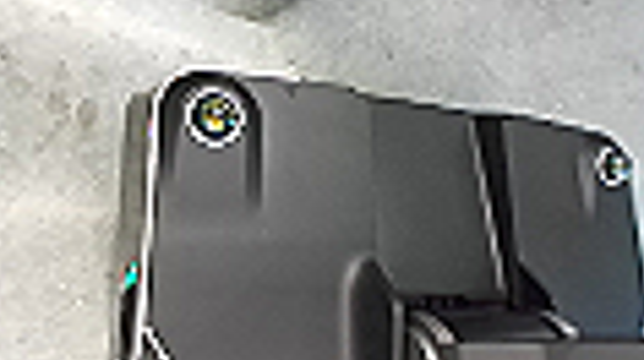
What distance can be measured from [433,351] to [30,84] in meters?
0.633

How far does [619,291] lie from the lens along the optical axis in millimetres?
647

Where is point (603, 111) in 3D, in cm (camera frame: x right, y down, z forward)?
(64.8, -15.7, 113.8)

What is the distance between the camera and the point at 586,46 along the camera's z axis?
1134mm

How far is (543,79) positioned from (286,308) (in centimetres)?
86.6

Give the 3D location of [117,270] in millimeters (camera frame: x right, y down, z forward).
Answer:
(-293, 130, 711)

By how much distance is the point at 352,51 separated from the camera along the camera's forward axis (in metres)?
0.888

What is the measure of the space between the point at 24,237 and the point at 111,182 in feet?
0.433

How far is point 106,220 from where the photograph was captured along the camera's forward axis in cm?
71.1

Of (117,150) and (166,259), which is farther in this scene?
(117,150)

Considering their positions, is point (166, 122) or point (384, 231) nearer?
point (166, 122)

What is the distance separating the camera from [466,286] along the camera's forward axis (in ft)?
1.921

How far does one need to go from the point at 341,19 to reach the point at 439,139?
35.7 centimetres

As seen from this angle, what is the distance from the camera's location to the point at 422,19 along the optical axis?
0.960 meters

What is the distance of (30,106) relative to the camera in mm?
690

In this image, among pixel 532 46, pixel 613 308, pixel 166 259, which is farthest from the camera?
pixel 532 46

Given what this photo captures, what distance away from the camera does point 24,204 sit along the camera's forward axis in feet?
2.222

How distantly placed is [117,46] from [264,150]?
1.254 feet

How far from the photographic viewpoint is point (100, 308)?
0.699 meters

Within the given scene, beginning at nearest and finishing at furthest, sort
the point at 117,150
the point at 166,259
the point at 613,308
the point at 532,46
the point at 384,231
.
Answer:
the point at 166,259
the point at 384,231
the point at 613,308
the point at 117,150
the point at 532,46

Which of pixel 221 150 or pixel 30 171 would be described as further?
pixel 30 171

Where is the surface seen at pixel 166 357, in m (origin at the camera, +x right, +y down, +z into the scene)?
(-0.132, 0.151, 0.418)

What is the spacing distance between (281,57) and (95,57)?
282 millimetres
